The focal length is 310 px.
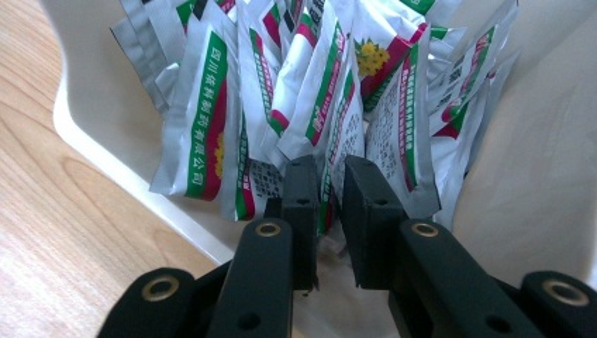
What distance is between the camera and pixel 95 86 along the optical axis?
0.10m

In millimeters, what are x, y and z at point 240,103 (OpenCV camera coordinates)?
(-20, -22, 105)

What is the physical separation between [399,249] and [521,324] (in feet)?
0.09

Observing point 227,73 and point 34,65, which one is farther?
point 34,65

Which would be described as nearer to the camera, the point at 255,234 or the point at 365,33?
the point at 255,234

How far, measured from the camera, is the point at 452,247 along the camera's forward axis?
0.211ft

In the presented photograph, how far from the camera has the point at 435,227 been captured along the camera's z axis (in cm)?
7.1

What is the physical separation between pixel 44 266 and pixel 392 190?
14.7 centimetres

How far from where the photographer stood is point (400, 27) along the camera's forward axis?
127 mm

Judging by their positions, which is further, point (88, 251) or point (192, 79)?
point (88, 251)

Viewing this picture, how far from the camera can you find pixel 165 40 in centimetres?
10.3

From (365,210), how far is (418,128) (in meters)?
0.03

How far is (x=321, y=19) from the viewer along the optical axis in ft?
0.33

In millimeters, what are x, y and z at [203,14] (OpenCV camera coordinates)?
(-32, -53, 104)

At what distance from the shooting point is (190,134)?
95mm

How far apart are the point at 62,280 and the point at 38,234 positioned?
2.4cm

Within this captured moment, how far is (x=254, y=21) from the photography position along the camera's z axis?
102mm

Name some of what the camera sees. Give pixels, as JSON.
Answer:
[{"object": "sachet", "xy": [328, 151]}]
